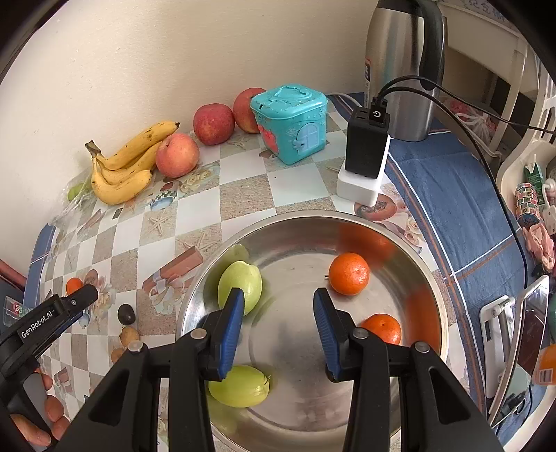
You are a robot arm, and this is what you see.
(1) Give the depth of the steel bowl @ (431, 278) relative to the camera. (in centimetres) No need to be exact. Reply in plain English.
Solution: The steel bowl @ (431, 278) sits 14 centimetres from the camera.
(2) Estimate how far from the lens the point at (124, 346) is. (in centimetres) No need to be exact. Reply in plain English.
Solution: The distance from the camera to the point at (124, 346) is 18 centimetres.
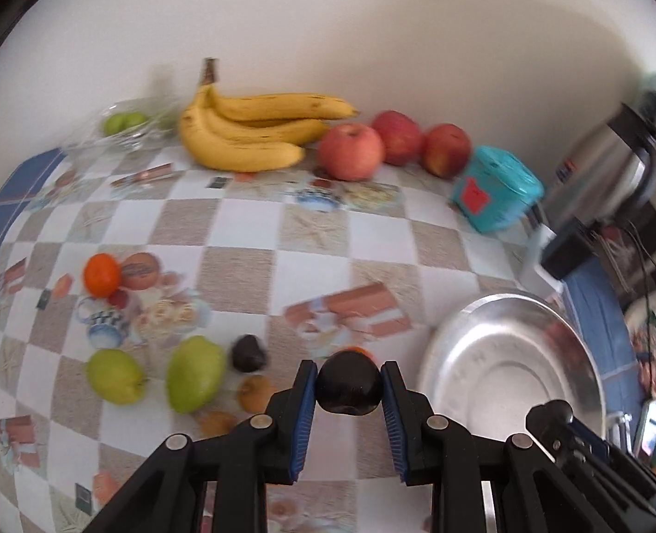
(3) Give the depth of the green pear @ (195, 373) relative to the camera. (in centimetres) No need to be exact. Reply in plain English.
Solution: The green pear @ (195, 373) sits 15 centimetres from the camera.
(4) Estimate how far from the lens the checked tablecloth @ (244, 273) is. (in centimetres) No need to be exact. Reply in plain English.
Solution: The distance from the camera to the checked tablecloth @ (244, 273) is 23 centimetres.
